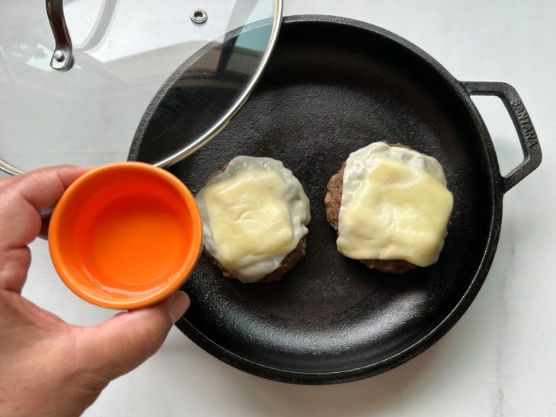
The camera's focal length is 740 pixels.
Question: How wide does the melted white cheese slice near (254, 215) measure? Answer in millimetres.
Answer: about 91 millimetres

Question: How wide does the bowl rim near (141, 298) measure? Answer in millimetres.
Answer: about 84 millimetres

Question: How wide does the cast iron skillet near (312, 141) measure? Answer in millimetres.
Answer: about 286 millimetres

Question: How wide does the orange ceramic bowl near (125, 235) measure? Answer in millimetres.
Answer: about 87 millimetres

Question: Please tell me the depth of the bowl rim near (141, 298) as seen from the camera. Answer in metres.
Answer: about 0.422 metres

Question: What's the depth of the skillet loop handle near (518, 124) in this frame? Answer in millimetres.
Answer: about 542 millimetres

